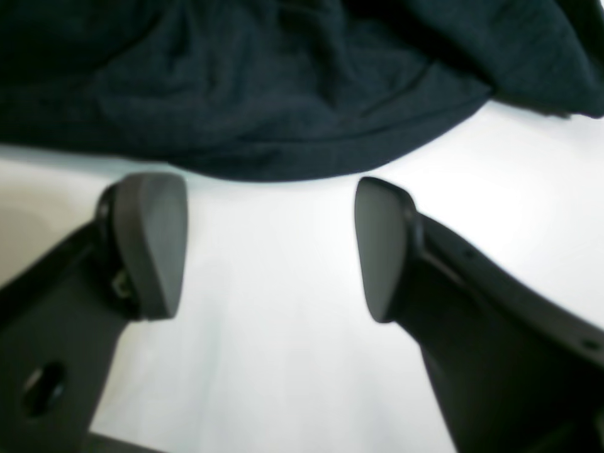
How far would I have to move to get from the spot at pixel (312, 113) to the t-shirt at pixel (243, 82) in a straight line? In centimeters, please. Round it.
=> 4
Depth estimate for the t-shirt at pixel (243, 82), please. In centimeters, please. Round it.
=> 16
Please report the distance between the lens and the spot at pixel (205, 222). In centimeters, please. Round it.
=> 16
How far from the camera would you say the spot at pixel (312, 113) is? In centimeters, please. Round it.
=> 18
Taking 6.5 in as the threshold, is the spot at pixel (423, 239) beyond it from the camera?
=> No.
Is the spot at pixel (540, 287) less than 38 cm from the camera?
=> Yes.
